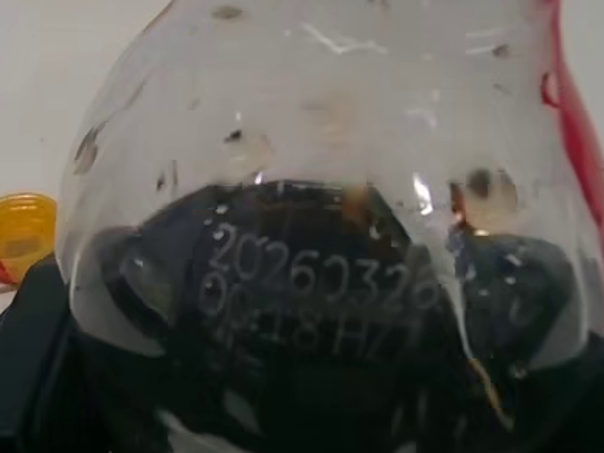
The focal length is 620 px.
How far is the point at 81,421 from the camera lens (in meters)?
0.067

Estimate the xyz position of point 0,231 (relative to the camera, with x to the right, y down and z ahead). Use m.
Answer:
(-0.092, 0.002, 0.183)

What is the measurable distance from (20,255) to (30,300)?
0.396 ft

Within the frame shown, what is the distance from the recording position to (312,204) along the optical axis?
0.243ft

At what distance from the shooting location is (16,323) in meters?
0.066

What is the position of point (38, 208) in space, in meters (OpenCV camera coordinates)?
(-0.083, -0.005, 0.188)

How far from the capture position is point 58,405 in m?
0.062

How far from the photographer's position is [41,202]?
189mm

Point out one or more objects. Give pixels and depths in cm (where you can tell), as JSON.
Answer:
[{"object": "loose orange cap", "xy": [10, 235], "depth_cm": 18.3}, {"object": "dark drink", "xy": [319, 356]}]

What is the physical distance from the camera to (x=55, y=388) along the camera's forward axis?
2.45 inches

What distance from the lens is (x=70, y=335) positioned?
0.067m

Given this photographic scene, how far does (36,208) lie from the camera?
188 mm
